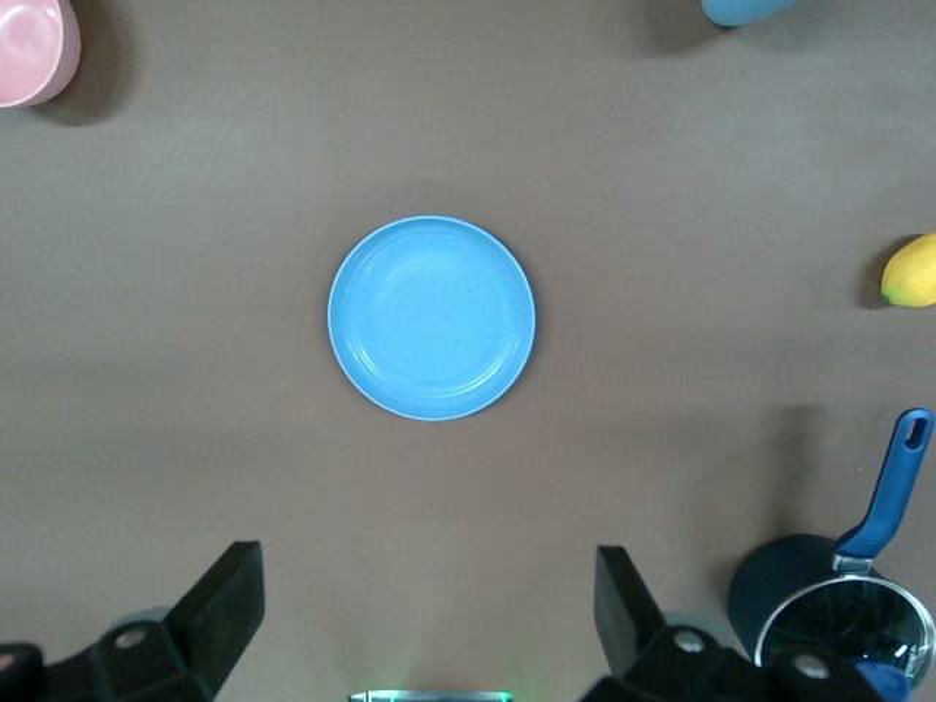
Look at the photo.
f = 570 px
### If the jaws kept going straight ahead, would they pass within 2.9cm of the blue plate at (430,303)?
No.

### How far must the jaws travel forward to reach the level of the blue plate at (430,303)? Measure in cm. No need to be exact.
41cm.

